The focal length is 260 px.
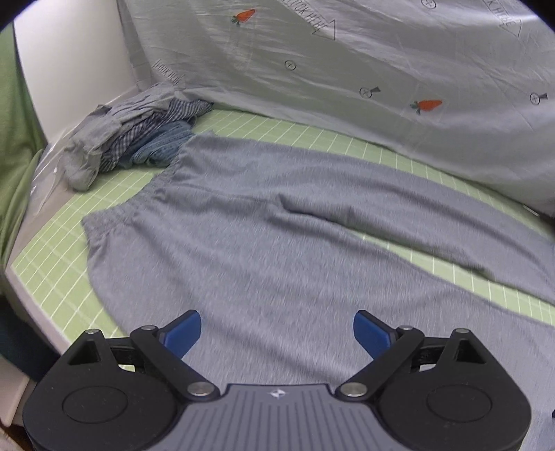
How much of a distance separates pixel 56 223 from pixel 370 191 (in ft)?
1.983

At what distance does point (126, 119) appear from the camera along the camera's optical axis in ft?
1.373

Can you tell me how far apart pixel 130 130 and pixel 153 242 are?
29.3 centimetres

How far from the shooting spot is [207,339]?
0.260 meters

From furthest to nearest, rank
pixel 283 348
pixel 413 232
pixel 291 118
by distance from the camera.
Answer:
pixel 291 118 > pixel 413 232 > pixel 283 348

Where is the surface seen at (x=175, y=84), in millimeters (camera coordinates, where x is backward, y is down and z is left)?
(-648, -527, 319)

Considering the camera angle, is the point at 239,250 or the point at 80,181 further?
the point at 80,181

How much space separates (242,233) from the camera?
14.12 inches

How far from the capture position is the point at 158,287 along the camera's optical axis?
29.5cm

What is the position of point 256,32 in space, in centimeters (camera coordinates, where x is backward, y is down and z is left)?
(-45.6, -52.8, 5.0)

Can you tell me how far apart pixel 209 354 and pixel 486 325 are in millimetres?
369

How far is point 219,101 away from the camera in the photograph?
649 millimetres

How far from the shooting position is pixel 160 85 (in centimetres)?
50.9

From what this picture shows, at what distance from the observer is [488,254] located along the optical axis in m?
0.349

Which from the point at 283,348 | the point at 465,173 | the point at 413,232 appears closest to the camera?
the point at 283,348

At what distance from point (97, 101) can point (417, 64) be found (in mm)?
875

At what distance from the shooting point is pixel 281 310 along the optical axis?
0.937 feet

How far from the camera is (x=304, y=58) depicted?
47.0 centimetres

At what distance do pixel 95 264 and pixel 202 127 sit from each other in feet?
1.471

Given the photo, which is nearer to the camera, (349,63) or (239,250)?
(239,250)

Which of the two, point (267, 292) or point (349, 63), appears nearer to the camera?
point (267, 292)

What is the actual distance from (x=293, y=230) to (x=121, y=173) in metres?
0.394

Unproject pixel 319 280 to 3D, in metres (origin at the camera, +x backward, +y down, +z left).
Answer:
(-0.311, 0.035, -0.052)
